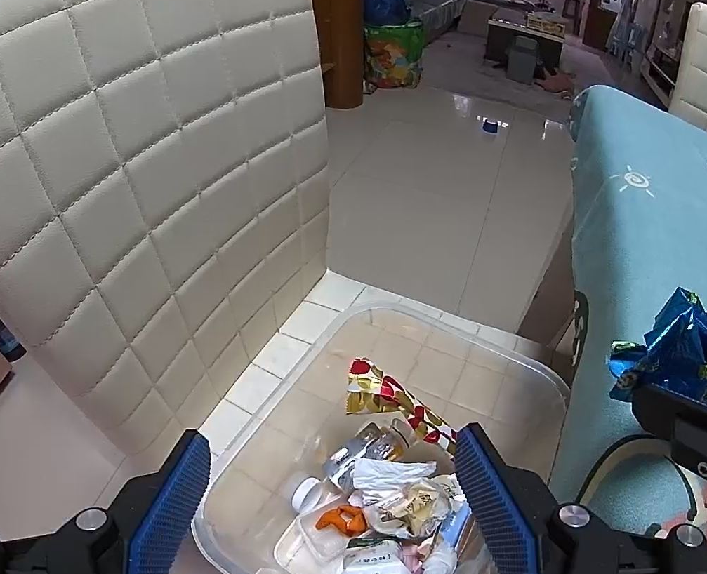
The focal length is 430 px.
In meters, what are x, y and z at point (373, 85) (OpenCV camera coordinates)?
(0.124, -1.183, 2.342)

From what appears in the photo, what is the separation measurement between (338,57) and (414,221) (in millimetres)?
1092

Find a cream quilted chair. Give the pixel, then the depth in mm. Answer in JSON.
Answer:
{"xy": [107, 123], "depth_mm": 246}

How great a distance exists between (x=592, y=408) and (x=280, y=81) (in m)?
0.375

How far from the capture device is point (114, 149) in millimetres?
257

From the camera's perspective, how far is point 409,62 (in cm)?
230.1

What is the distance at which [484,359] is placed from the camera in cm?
35.8

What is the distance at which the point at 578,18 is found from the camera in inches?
163.70

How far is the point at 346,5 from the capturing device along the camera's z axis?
1771mm

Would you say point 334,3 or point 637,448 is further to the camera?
point 334,3

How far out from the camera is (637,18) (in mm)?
3518

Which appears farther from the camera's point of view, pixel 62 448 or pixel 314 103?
pixel 62 448

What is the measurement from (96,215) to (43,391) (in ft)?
3.401

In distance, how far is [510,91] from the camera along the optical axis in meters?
2.509

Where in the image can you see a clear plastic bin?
[508, 363]

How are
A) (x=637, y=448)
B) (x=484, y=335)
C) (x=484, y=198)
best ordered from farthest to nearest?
(x=484, y=198) → (x=484, y=335) → (x=637, y=448)

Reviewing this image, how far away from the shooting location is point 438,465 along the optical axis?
394 mm

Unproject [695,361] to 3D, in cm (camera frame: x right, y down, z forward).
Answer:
(10.7, 2.0, 10.2)

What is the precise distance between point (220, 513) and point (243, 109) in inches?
15.65
